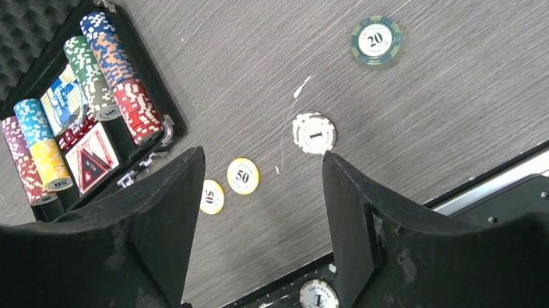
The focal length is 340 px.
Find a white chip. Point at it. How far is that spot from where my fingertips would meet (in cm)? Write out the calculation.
Where the fingertips would meet: pixel (261, 160), depth ≈ 14.9 cm
White chip: pixel (212, 201), depth ≈ 38.9 cm
Forward = object depth - fingertip depth = 38.9 - 14.9 = 24.0 cm
Right of the fingertips ≈ -6.2 cm
Down from the fingertips ≈ 7.4 cm
Total distance = √(forward² + right² + down²) = √(24.0² + (-6.2)² + 7.4²) = 25.9 cm
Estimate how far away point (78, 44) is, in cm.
42.7
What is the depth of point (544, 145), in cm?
25.3
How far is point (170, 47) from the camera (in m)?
0.414
